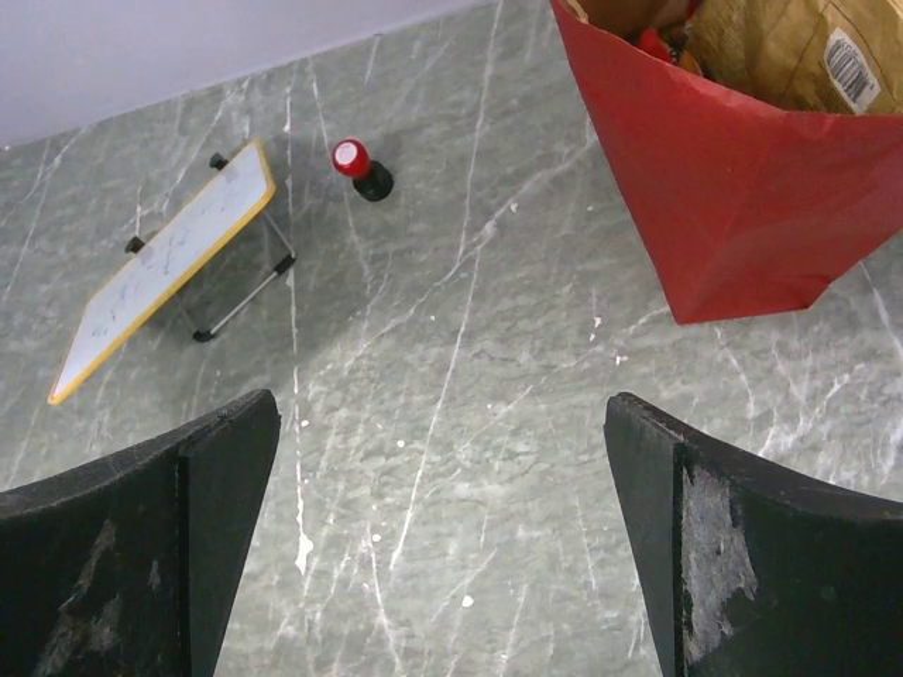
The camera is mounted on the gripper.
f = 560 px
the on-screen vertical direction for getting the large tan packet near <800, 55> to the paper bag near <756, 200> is down
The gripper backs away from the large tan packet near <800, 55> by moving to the left.
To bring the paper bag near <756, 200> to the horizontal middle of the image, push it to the left.
